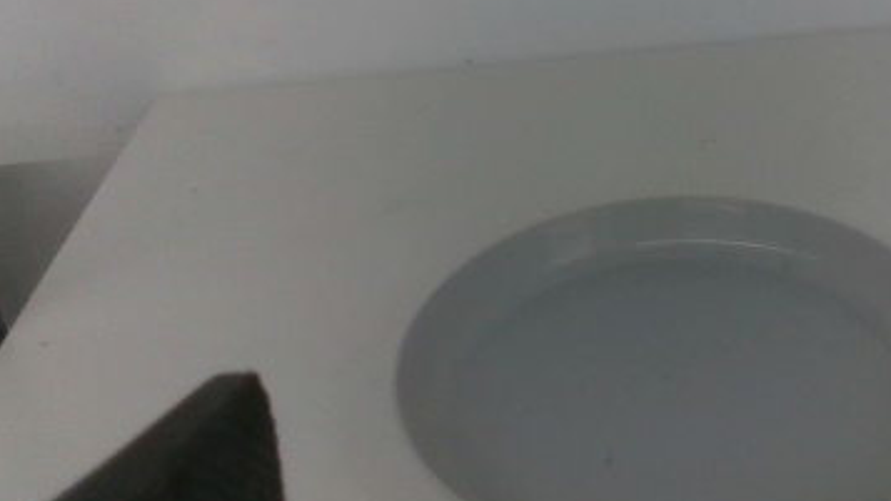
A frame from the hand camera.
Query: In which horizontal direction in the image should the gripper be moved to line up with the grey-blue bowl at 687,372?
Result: right
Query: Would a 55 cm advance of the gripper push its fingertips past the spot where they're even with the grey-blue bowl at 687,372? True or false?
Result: true
